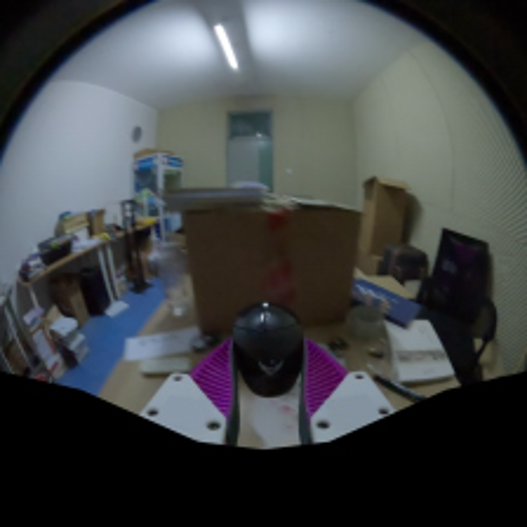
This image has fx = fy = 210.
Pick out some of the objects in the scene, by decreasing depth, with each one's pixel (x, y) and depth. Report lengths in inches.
white shelf: [161, 163]; 106.5 in
brown cardboard box: [368, 262]; 79.9 in
brown cardboard box: [384, 203]; 69.2 in
brown cardboard box: [95, 222]; 69.1 in
clear plastic bottle: [172, 262]; 21.0 in
blue box: [401, 311]; 20.5 in
brown cardboard box: [302, 259]; 18.3 in
clear glass jar: [365, 323]; 18.0 in

